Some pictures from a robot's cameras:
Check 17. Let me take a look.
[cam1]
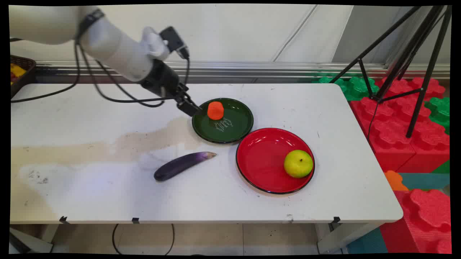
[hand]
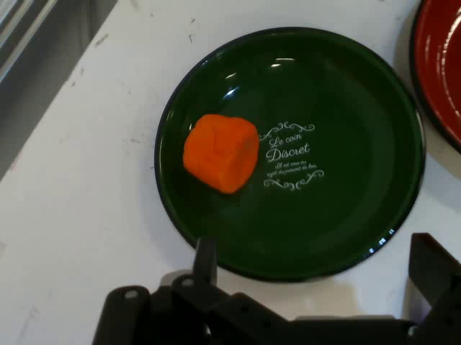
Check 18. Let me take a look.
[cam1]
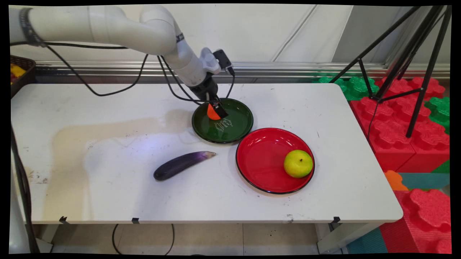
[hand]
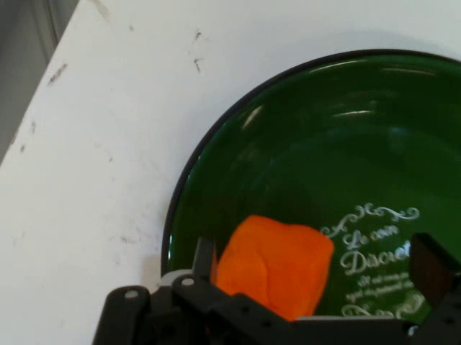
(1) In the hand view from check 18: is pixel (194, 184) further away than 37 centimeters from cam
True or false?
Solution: false
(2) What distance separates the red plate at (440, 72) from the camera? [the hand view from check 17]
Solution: Looks like 36.9 centimeters.
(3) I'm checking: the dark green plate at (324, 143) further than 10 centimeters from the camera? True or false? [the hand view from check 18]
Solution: true
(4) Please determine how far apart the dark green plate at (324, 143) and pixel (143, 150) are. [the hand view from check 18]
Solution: That's roughly 11.3 centimeters.
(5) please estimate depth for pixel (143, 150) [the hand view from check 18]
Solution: 27.9 centimeters.
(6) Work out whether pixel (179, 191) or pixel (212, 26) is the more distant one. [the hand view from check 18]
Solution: Pixel (212, 26) is further away.
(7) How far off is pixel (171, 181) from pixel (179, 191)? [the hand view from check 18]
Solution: Close to 3.6 centimeters.
